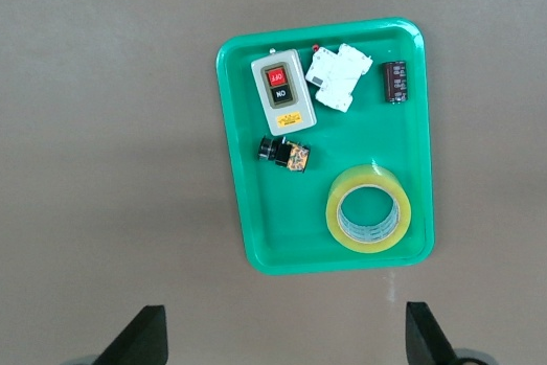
Tell me if the yellow label is on the left or right side of the fingertips as seen in the image.
Left.
I need the gripper to get away from the yellow label. In the image, should it go down or up?
Down.
i want the green tray at x=288, y=240 where the tape at x=377, y=237 is. how far left/right, up/down and forward/back in camera terms? (Unit: metres)
0.123 m to the right, 0.013 m up and 0.050 m back.
Moving forward 0.2 m, would the gripper's fingertips go farther than the yellow label?
No.
